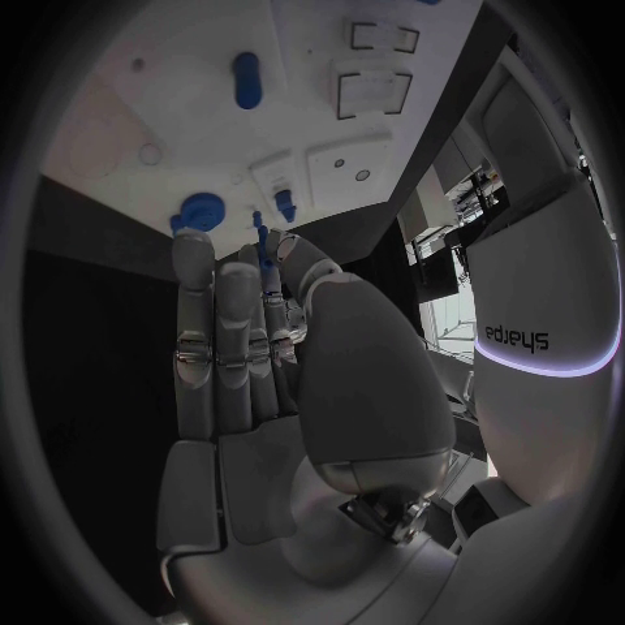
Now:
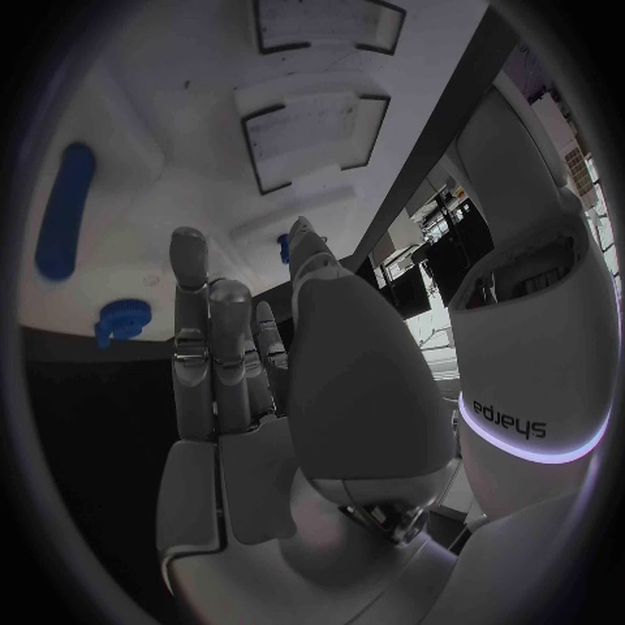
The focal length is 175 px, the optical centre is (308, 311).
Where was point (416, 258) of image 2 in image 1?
[448, 240]
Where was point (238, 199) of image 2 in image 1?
[317, 125]
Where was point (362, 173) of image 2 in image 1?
[397, 122]
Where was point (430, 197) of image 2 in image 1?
[465, 175]
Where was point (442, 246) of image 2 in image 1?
[474, 227]
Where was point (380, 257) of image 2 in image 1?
[412, 231]
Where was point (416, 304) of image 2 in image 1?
[444, 285]
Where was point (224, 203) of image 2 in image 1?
[308, 125]
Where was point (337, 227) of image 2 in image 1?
[378, 163]
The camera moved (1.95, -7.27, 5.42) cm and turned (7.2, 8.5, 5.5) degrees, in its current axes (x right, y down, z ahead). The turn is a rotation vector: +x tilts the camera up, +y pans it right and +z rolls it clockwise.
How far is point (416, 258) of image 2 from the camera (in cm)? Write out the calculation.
Same point in image 1: (448, 240)
Lens distortion: too large to triangulate
Depth by eye: about 176.9 cm
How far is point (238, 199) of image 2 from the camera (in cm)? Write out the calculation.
Same point in image 1: (317, 125)
Lens distortion: too large to triangulate
Depth by eye: about 10.2 cm
